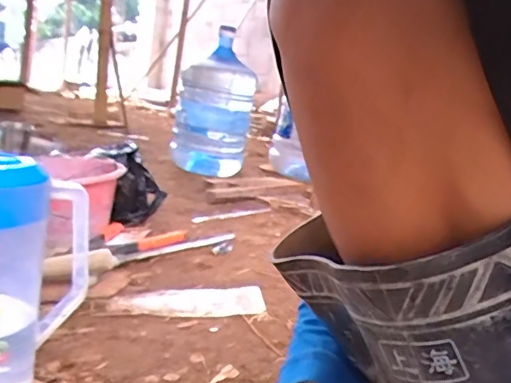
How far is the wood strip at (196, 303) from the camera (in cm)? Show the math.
Edges: (105, 308), (264, 300)
Real size ≈ 25.1 cm
Size in the image = √((264 - 105)² + (308 - 300)²) = 159 px
Focal length ≈ 510 px
Depth = focal length × real size / size in the image = 510 × 25.1 / 159 = 80.5 cm
